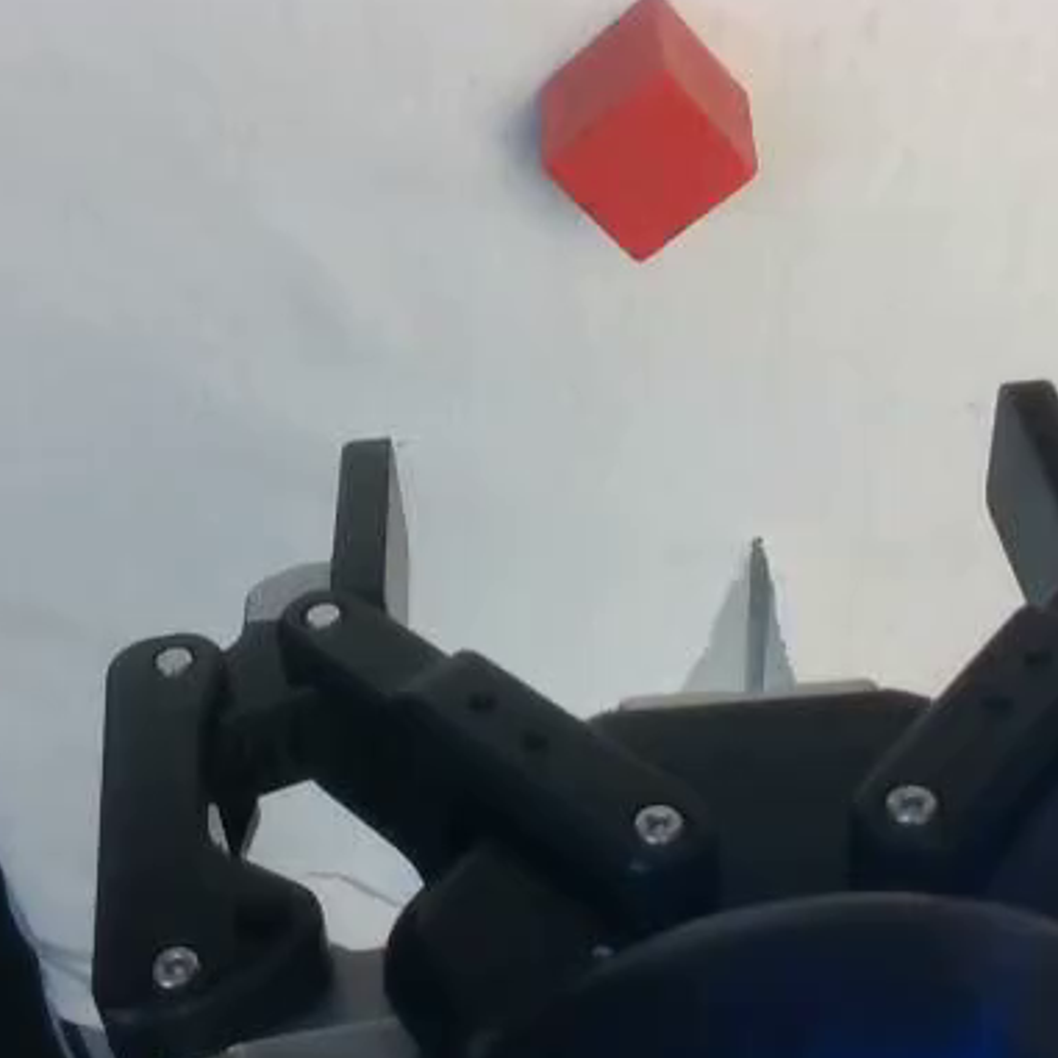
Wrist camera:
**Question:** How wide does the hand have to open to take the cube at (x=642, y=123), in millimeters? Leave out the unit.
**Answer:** 66

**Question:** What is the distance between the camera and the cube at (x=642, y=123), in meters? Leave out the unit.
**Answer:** 0.510

